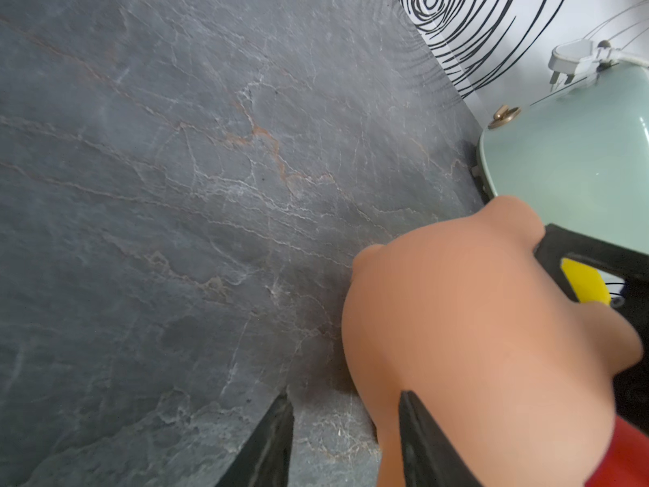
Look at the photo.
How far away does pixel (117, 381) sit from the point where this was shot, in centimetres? 9.8 centimetres.
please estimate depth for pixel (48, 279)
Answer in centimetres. 9.4 centimetres.
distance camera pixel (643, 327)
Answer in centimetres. 10.9 centimetres.
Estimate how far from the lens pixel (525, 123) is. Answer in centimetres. 29.9 centimetres.
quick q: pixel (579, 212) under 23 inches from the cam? Yes.
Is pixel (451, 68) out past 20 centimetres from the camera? Yes.
